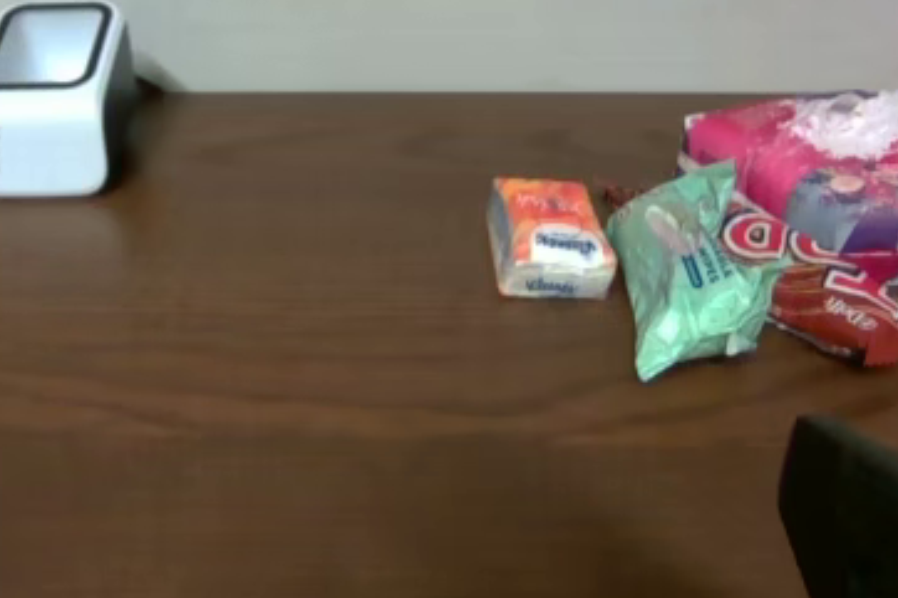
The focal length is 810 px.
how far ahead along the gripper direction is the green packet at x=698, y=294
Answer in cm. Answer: 22.0 centimetres from the fingertips.
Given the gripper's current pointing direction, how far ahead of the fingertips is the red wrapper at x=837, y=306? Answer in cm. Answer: About 22.7 centimetres.
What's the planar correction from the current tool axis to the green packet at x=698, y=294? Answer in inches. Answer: It's 5.6 inches to the right and 3.9 inches down.
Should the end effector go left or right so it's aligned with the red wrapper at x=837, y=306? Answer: Going by the photo, right.
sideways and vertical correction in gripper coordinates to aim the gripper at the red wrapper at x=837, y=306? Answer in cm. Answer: The alignment correction needed for the red wrapper at x=837, y=306 in the gripper's own frame is 20.7 centimetres to the right and 10.7 centimetres down.
